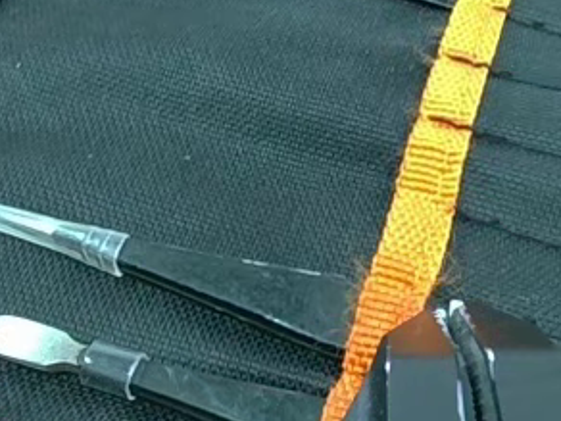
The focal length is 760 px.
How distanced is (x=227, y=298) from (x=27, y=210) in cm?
3.7

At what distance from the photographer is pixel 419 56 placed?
0.434ft

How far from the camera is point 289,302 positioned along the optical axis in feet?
0.345

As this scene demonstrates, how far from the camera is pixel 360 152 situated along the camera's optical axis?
0.128 meters

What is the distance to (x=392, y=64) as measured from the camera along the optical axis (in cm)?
13.3

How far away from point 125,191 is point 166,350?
3.0 cm

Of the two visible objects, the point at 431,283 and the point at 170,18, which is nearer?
the point at 431,283

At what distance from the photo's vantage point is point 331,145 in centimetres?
12.9

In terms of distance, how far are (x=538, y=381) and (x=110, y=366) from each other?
2.25 inches

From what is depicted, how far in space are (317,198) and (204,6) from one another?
50 millimetres

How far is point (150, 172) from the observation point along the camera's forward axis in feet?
0.412

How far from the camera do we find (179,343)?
10.6 centimetres

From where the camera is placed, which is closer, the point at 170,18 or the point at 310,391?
the point at 310,391

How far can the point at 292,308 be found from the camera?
0.105m

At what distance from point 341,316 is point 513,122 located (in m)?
0.047

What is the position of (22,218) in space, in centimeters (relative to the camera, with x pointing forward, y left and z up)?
(11.9, 3.9, -0.1)

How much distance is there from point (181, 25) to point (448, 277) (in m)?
0.070

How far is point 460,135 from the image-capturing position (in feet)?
0.404

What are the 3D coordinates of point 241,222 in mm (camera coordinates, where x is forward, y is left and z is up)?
(120, 6, -2)

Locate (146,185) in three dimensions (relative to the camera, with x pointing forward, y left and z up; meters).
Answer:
(0.124, 0.021, 0.004)
